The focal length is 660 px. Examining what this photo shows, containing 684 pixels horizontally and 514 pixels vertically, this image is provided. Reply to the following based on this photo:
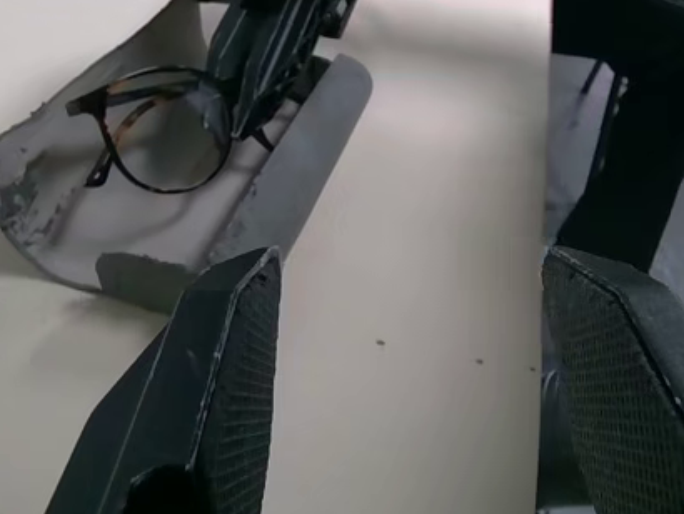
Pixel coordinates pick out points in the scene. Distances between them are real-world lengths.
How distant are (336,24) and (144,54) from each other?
0.087 m

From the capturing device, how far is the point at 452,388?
0.732 feet

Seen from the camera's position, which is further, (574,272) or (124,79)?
(124,79)

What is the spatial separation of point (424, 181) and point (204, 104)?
0.336 feet

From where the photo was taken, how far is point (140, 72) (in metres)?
0.247

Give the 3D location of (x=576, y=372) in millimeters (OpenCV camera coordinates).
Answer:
(31, 15, 88)

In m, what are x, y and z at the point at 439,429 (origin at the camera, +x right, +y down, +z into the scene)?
(0.031, 0.055, 0.212)

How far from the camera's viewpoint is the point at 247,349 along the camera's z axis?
3.11 inches

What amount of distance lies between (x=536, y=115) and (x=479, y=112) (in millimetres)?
31

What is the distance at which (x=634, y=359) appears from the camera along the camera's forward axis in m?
0.071

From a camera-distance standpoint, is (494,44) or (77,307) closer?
(77,307)

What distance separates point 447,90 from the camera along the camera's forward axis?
0.346m

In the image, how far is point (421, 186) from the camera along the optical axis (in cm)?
29.1

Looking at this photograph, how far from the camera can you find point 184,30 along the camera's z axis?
0.292 metres

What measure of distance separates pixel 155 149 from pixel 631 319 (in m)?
0.236

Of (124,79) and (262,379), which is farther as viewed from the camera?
(124,79)

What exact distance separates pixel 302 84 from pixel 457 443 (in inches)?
7.00

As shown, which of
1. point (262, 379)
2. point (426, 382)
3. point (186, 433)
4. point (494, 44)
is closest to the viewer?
point (186, 433)

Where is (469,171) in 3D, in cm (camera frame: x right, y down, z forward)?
(5.9, -4.0, 30.2)

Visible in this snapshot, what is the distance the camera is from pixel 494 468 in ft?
0.673

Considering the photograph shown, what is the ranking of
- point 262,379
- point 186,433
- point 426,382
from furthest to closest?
1. point 426,382
2. point 262,379
3. point 186,433

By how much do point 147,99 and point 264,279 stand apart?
7.43 inches

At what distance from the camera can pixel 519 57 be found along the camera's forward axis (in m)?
0.378
